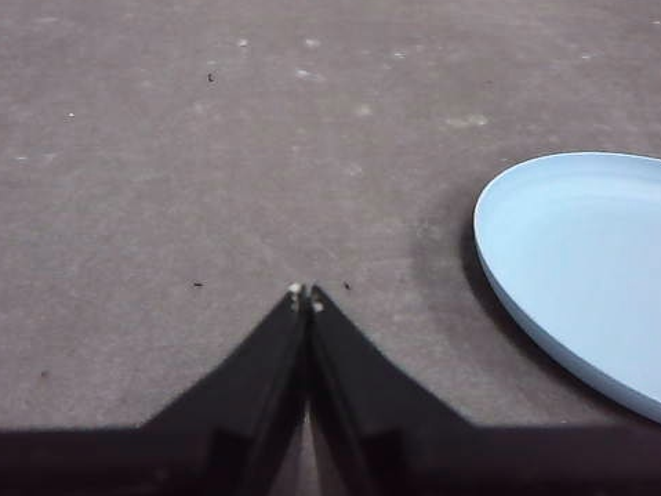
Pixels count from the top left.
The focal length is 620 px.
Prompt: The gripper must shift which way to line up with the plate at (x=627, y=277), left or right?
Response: right

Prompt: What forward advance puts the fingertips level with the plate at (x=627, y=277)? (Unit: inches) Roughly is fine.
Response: 7in

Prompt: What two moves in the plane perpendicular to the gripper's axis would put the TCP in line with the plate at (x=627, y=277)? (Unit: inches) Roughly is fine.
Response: right 6in, then down 3in

